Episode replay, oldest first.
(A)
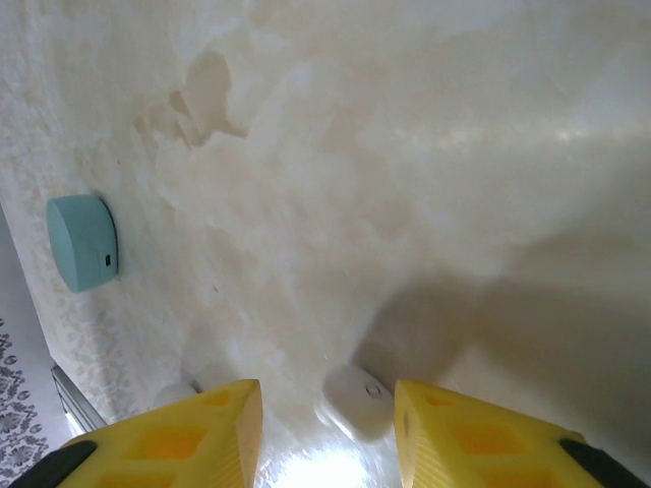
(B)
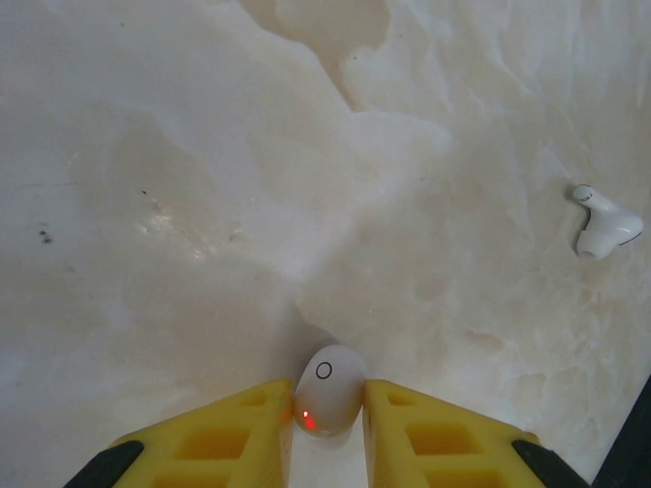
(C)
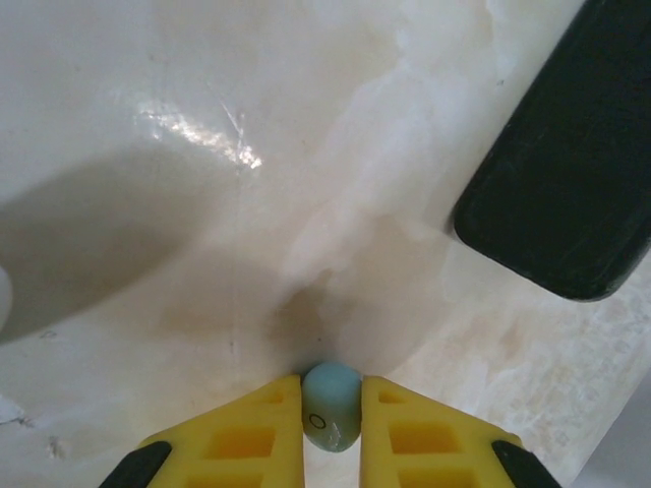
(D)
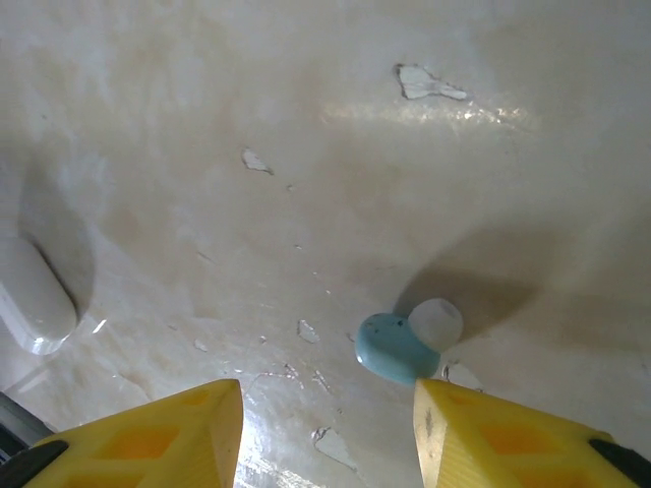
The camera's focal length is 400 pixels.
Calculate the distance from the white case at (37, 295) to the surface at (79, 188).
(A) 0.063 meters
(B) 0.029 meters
A
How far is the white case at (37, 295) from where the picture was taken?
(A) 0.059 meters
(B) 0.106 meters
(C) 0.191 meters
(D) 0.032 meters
C
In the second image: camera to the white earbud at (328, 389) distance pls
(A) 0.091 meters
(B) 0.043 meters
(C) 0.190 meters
A
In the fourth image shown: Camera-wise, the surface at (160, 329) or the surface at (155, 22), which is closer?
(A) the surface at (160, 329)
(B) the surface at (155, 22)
B
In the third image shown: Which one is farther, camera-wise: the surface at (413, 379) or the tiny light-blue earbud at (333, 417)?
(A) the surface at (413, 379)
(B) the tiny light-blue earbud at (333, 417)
A
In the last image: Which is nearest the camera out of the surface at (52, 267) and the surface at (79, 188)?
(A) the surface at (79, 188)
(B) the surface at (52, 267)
A
